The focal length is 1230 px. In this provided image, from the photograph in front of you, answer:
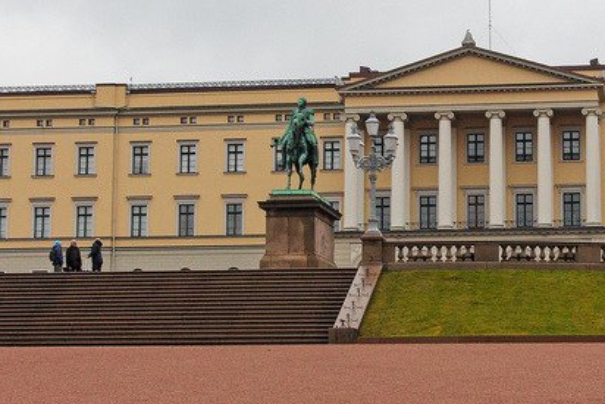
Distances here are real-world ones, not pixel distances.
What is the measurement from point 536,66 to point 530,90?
1.54m

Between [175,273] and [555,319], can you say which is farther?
[175,273]

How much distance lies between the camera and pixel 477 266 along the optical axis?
41.6m

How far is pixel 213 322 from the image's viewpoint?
35728 millimetres

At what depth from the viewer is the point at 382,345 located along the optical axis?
103 ft

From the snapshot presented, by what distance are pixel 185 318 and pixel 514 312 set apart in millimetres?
9696

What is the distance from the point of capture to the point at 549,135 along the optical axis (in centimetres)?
7736

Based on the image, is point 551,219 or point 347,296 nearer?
point 347,296

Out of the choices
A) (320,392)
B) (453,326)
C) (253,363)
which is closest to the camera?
(320,392)

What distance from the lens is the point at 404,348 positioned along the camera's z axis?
29578 mm

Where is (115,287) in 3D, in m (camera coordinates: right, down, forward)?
(-6.04, 2.77, 41.16)

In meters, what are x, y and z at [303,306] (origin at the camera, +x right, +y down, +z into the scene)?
(0.05, 3.13, 37.30)

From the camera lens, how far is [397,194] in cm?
7938

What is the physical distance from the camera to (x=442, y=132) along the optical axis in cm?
7797

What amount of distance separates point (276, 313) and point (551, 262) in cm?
1090

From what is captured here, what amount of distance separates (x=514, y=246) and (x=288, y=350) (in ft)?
48.7

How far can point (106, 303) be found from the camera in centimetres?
3948

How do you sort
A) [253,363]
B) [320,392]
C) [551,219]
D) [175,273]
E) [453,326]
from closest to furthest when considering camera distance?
1. [320,392]
2. [253,363]
3. [453,326]
4. [175,273]
5. [551,219]

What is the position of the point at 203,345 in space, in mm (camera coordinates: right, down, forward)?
(-2526, 3719, 32469)

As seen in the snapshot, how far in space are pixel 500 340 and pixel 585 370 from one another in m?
11.0

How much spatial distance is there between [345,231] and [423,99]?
32.5 feet

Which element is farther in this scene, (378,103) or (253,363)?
(378,103)

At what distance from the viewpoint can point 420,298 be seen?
125ft
